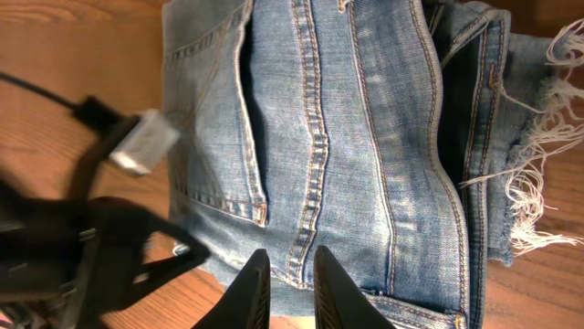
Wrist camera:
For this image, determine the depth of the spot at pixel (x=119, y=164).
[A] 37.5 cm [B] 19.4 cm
[B]

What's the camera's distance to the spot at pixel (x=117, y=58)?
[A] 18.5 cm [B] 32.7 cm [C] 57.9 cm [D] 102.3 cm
[B]

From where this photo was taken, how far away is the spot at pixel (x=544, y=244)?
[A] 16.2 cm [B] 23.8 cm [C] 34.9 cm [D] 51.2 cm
[A]

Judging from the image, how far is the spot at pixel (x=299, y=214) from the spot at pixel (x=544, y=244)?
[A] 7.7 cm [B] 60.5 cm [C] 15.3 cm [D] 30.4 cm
[C]

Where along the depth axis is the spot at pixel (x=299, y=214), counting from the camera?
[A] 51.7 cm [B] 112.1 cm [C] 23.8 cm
[C]

